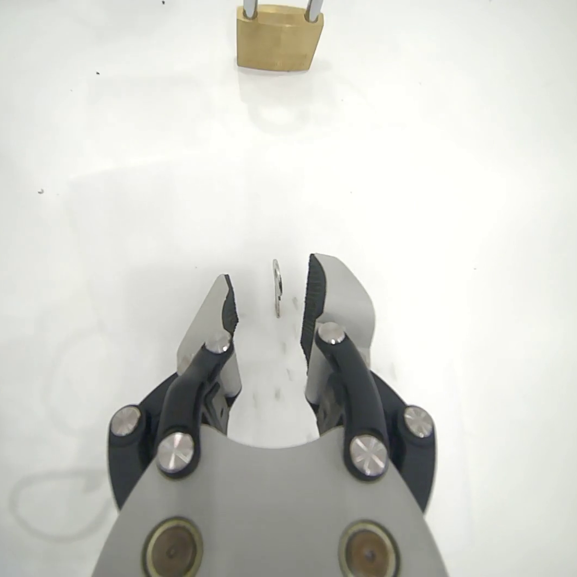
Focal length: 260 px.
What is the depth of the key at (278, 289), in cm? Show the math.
True size ≈ 3.4 cm
Edge pixels: (276, 259), (280, 316)
Apparent size = sqrt((280 - 276)^2 + (316 - 259)^2) = 57 px
Depth = focal length * true size / apparent size = 260 * 3.4 / 57 = 15.5 cm
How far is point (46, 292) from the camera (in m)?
0.142
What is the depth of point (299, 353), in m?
0.156
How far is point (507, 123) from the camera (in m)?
0.172
